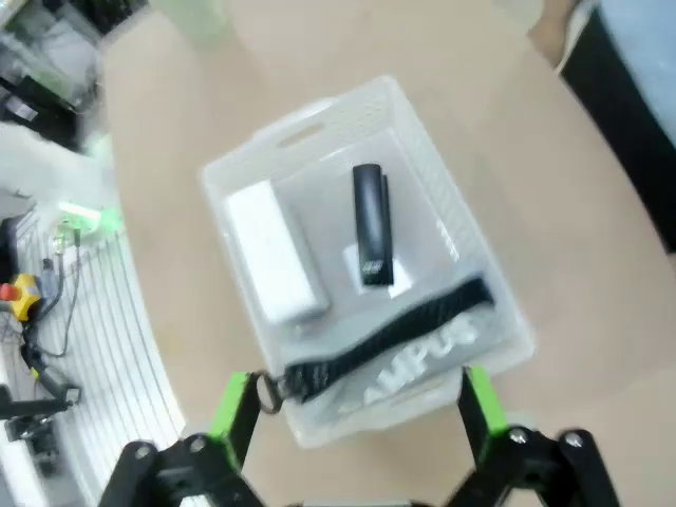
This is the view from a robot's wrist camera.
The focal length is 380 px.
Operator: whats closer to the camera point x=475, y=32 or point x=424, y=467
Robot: Point x=424, y=467
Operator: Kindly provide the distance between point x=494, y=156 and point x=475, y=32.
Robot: 187 mm
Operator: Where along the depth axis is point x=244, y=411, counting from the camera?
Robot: 132 mm
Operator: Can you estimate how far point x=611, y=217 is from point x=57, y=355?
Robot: 967 mm
